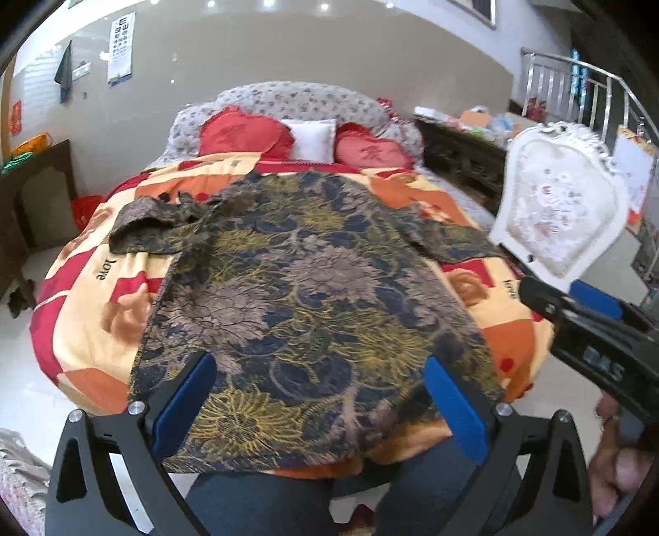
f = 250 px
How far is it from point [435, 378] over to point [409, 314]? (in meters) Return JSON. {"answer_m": 0.220}
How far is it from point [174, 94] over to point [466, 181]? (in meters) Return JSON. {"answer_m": 1.705}
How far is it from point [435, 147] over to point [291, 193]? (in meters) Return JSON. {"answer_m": 1.255}
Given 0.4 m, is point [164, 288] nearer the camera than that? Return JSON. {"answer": true}
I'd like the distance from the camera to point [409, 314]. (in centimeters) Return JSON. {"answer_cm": 30.4}
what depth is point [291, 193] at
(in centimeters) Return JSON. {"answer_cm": 52.2}
